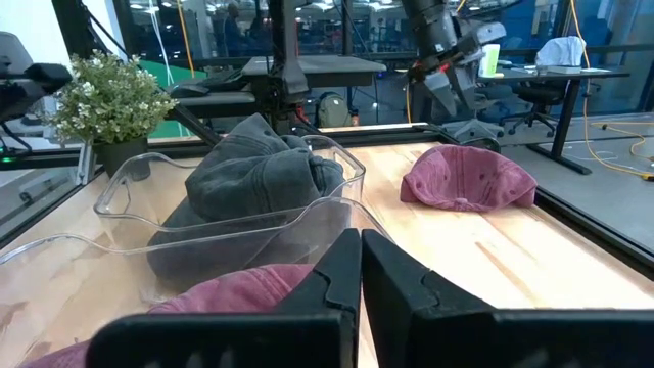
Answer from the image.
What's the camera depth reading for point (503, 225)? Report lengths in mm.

438

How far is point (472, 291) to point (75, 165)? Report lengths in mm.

798

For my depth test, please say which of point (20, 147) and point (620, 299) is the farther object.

point (20, 147)

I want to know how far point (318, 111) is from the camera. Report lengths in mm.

3477

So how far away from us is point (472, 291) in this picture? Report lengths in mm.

328

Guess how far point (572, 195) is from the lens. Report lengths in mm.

2379

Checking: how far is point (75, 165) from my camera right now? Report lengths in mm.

700

